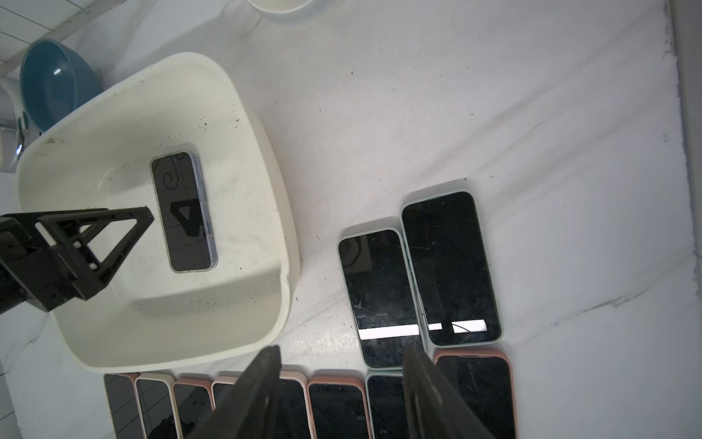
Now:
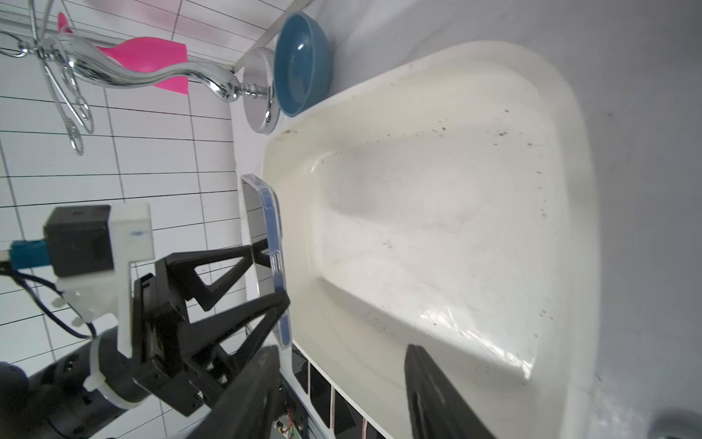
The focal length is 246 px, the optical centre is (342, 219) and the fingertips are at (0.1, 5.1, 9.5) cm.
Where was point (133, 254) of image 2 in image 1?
out of view
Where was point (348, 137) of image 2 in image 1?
[131, 145]
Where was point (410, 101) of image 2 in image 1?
[170, 101]
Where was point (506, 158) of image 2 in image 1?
[243, 134]
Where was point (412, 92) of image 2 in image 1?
[164, 90]
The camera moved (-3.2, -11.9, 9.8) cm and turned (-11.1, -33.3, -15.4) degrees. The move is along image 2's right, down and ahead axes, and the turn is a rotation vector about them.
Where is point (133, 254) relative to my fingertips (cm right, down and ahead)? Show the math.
In image 1: out of view, so can't triangulate
Depth ≈ 14.7 cm
Right of the camera ≈ -12.5 cm
Down from the camera ≈ 1.9 cm
Offset = (right, down, depth) − fingertips = (-12.5, 1.9, 14.7) − (0.1, 5.1, 9.5) = (-12.6, -3.2, 5.2) cm
Between the fingers? no
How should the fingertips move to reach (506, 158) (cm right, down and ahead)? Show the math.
In image 1: (243, 134)
Lens distortion: small
With the camera's turn undone = (243, 134) rotated by (11.1, 33.3, 15.4) degrees = (423, 74)
Disparity in y = 74 − 158 = -84 px
Pixels from centre = 74 − 219 = -145 px
Depth = (focal length × move down − pixels from centre × move ahead) / disparity = (246 × (-11.9) − (-145) × 9.8) / (-84) = (-2927.4 − (-1421)) / (-84) = -1506.4 / (-84) = 17.9 cm
Right of the camera ≈ 12.0 cm
Down from the camera ≈ -4.2 cm
Offset = (right, down, depth) − fingertips = (12.0, -4.2, 17.9) − (0.1, 5.1, 9.5) = (11.9, -9.3, 8.4) cm
Between the fingers? no
